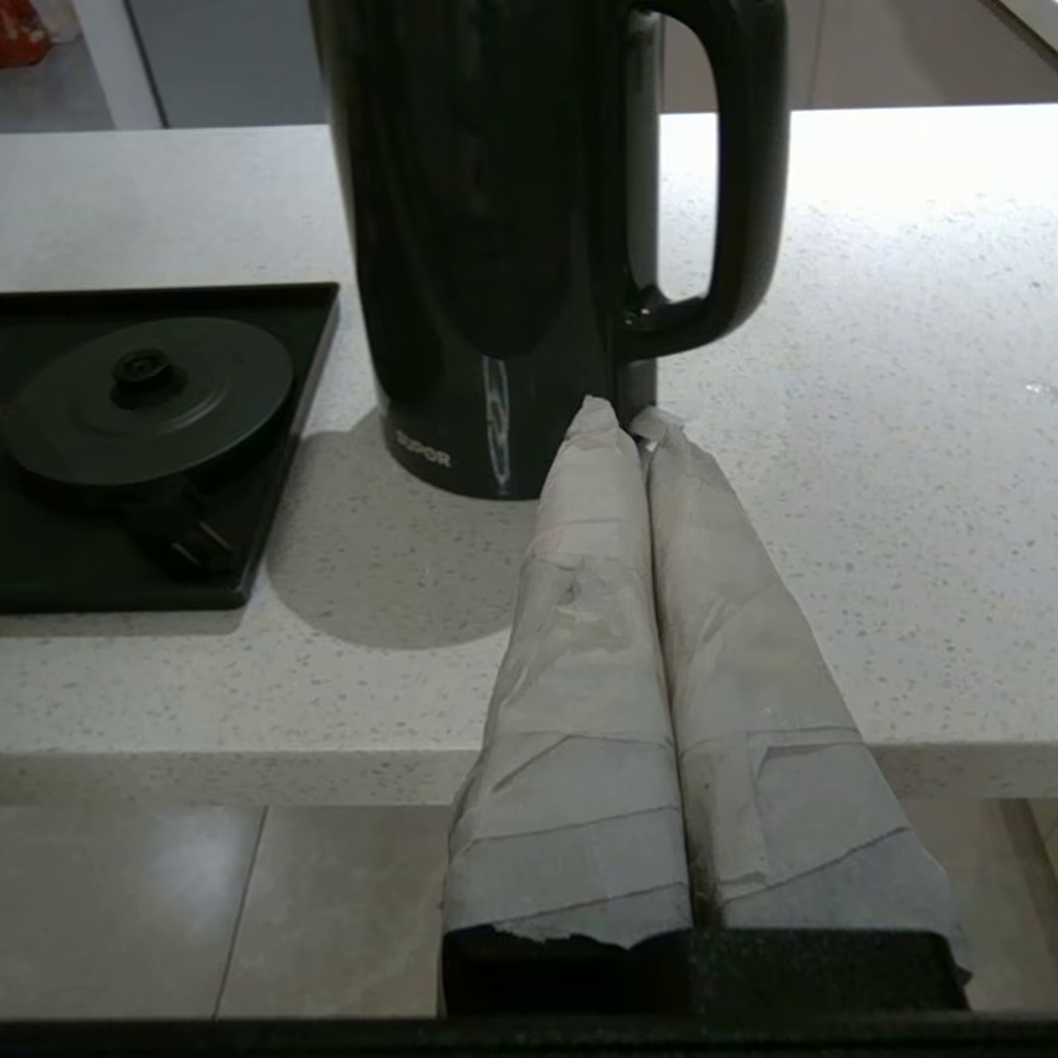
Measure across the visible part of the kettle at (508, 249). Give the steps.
Physical span ≈ 16.3 cm
Edges: (354, 249), (776, 249)
Apparent span = 776 - 354 = 422 px
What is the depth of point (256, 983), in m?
1.15
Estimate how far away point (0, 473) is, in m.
0.46
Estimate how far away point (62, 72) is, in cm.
347.8
